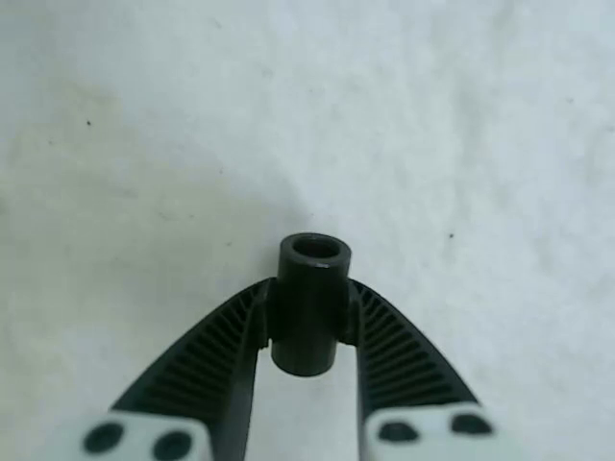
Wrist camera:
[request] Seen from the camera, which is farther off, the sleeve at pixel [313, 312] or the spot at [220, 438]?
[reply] The sleeve at pixel [313, 312].
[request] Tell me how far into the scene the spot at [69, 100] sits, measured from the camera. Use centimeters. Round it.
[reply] 12 cm.
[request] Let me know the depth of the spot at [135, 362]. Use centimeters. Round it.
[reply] 15 cm.
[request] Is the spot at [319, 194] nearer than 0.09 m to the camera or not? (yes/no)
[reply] No.
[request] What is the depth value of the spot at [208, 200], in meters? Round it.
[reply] 0.13 m.
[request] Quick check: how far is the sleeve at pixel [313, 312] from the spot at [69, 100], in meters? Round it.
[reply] 0.09 m.
